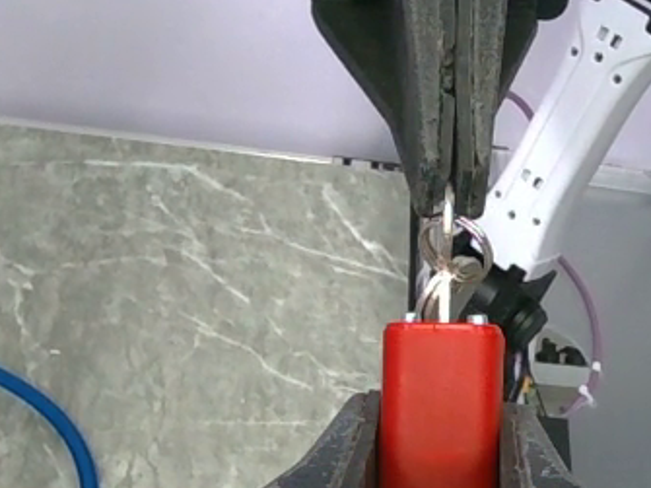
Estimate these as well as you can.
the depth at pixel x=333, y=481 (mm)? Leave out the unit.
101
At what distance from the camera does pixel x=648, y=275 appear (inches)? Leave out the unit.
31.5
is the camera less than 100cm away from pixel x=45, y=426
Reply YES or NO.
YES
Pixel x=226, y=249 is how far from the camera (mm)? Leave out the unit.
792
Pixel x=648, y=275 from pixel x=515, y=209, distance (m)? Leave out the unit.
0.298
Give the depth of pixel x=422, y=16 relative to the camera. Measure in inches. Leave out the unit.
5.5
